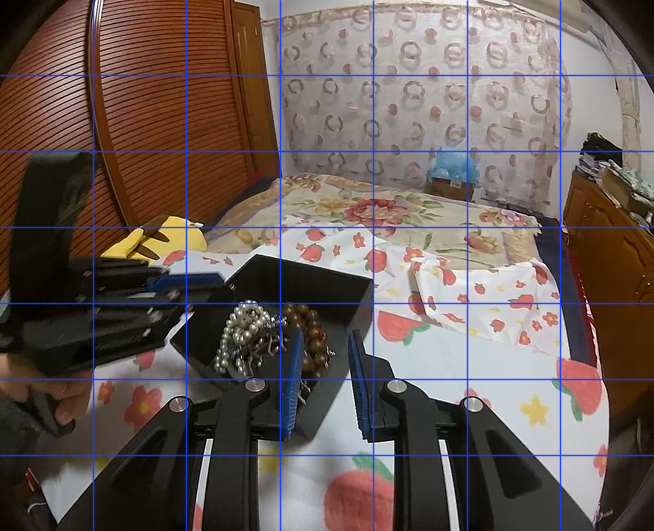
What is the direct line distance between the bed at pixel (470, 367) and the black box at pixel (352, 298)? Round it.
13 cm
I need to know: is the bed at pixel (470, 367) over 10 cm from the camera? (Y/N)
Y
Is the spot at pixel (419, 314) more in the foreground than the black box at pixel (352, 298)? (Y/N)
N
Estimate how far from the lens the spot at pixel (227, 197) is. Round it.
112 cm
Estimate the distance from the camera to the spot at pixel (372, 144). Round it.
176 cm
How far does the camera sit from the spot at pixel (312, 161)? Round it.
209 cm
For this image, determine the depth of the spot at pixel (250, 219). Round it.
98 cm
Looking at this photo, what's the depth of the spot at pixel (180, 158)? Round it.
82 cm
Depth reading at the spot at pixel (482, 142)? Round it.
136 cm
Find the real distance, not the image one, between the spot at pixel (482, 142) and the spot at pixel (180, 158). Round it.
186 cm
